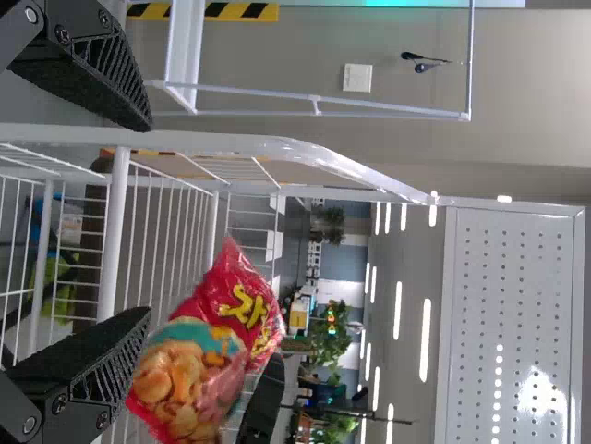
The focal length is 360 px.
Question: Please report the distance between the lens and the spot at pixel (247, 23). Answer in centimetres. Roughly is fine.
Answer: 167 centimetres from the camera.

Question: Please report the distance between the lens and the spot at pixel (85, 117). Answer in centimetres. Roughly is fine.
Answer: 159 centimetres from the camera.

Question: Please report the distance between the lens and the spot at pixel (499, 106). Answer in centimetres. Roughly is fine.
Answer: 150 centimetres from the camera.

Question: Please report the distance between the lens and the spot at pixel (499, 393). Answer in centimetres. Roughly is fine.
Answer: 50 centimetres from the camera.

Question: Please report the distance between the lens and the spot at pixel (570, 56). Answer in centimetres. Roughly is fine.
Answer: 149 centimetres from the camera.

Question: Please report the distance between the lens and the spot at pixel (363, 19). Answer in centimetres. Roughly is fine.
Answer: 161 centimetres from the camera.

